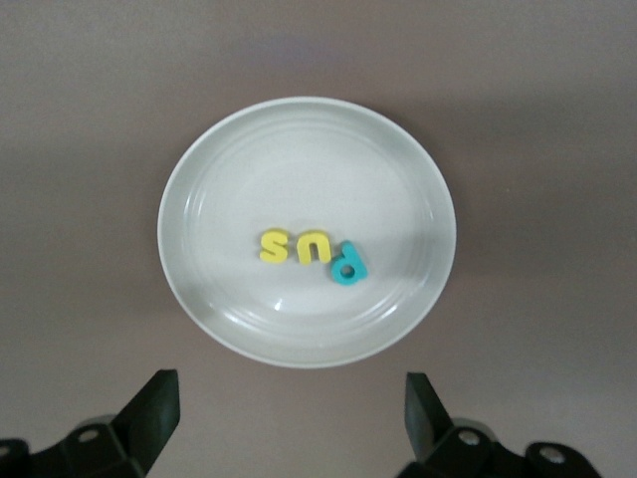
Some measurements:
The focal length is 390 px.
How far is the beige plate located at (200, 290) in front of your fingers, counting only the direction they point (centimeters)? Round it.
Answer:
12
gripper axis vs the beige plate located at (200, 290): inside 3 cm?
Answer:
No
